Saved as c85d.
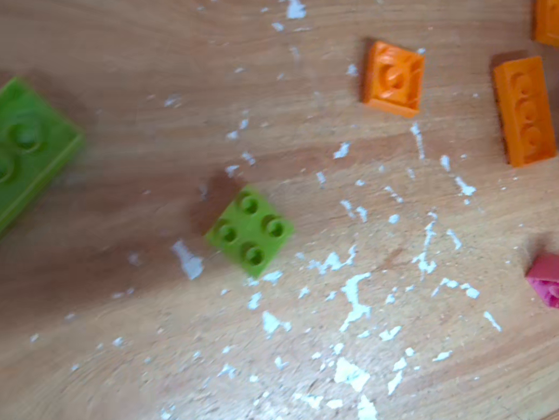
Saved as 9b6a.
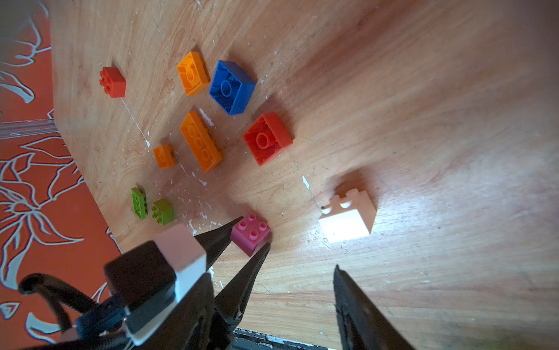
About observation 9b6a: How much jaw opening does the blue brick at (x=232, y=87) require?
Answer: 0.039 m
